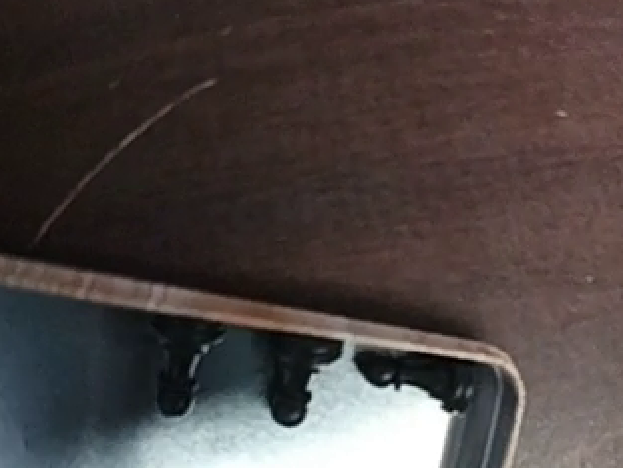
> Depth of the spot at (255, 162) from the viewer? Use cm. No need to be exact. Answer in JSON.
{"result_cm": 15}
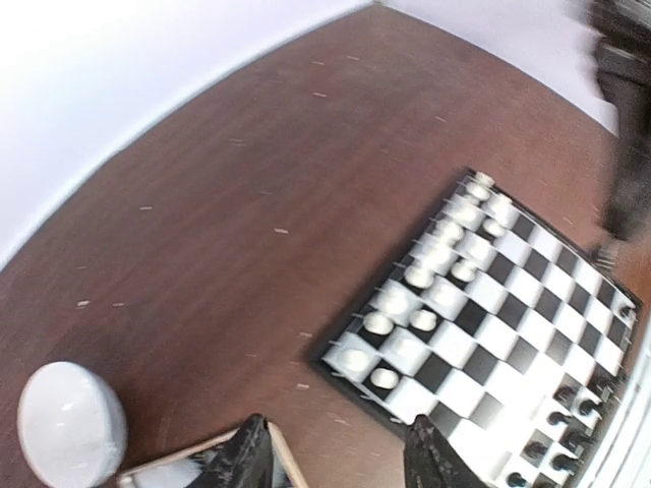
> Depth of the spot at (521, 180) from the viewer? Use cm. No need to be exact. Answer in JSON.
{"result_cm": 38}
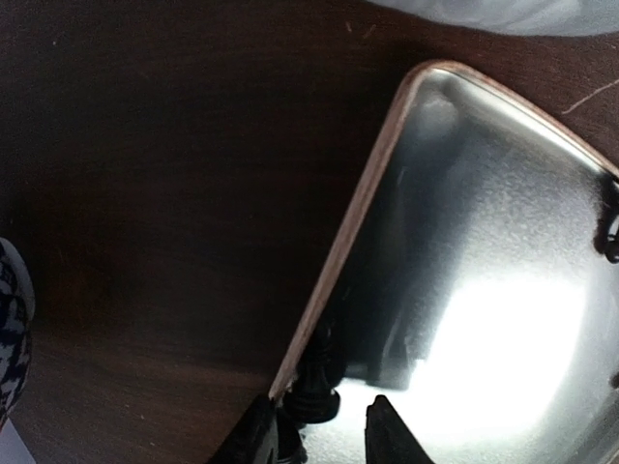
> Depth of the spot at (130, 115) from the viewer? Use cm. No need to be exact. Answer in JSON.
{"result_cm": 9}
